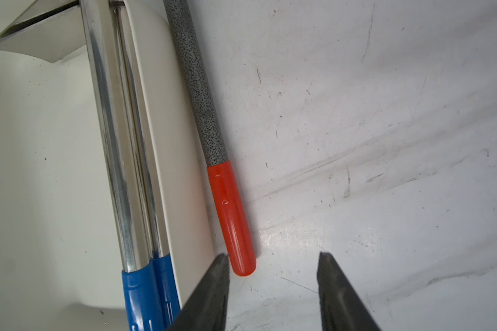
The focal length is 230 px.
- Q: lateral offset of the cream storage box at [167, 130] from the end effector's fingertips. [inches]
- left 4 inches
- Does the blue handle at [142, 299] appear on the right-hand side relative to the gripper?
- no
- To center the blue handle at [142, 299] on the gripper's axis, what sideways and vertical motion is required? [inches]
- left 5 inches, down 5 inches
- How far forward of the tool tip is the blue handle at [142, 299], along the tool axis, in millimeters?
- approximately 58 millimeters
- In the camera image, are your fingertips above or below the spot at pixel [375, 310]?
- above
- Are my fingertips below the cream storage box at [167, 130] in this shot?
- yes
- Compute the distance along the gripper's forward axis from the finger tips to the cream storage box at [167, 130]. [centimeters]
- approximately 11 centimeters
